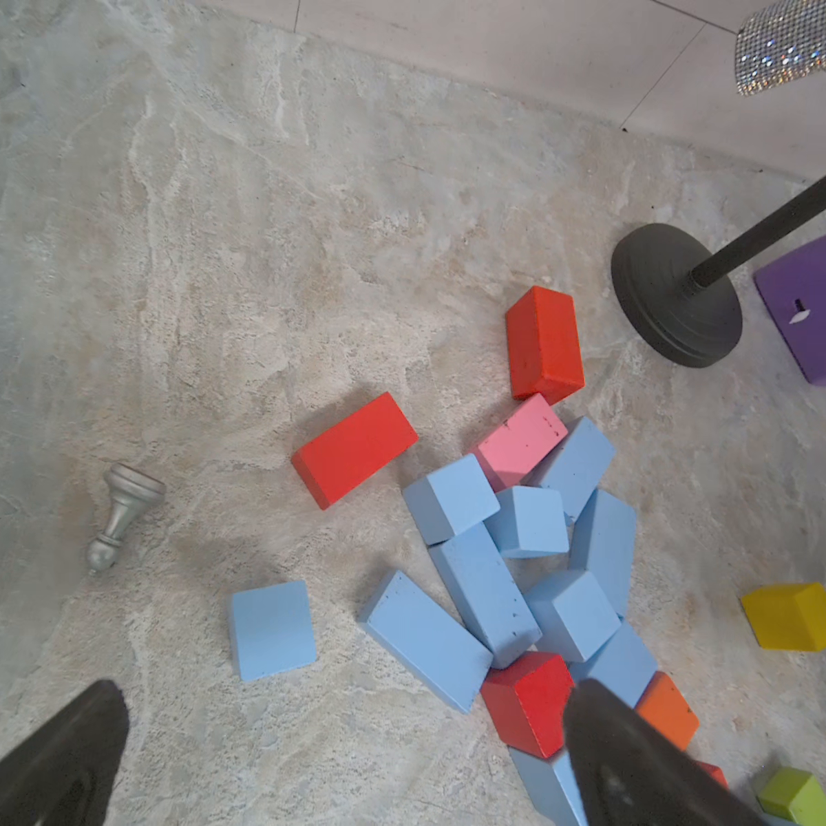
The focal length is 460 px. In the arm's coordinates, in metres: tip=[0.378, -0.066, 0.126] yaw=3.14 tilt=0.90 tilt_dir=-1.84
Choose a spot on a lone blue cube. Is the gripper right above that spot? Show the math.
Lone blue cube: at (272, 630)
Where the gripper would land: (277, 668)
Offset right in the image ≈ -0.002 m
Offset up in the image ≈ 0.012 m
Image right, in the arm's axes = (cos(yaw), sin(yaw)) = (cos(3.14), sin(3.14)) = (-1.000, 0.002)
Image up, in the arm's axes = (-sin(yaw), cos(yaw)) = (-0.002, -1.000)
Move = offset right * image right + offset up * image up = -0.002 * (-1.000, 0.002) + 0.012 * (-0.002, -1.000) = (0.002, -0.012) m
Goal = tip + move = (0.378, -0.066) + (0.002, -0.012) = (0.380, -0.078) m
Length of the move = sqrt(0.002^2 + (-0.012)^2) = 0.012 m
Lined up (within 0.02 m)? 0.012 < 0.02, so yes
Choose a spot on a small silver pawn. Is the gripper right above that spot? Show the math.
Small silver pawn: at (122, 524)
Where the gripper would land: (277, 668)
Offset right in the image ≈ -0.061 m
Offset up in the image ≈ 0.050 m
Image right, in the arm's axes = (cos(yaw), sin(yaw)) = (cos(3.14), sin(3.14)) = (-1.000, 0.002)
Image up, in the arm's axes = (-sin(yaw), cos(yaw)) = (-0.002, -1.000)
Move = offset right * image right + offset up * image up = -0.061 * (-1.000, 0.002) + 0.050 * (-0.002, -1.000) = (0.061, -0.050) m
Goal = tip + move = (0.378, -0.066) + (0.061, -0.050) = (0.439, -0.116) m
Length of the move = sqrt(0.061^2 + (-0.050)^2) = 0.079 m
Lined up (within 0.02 m)? 0.079 >= 0.02, so no
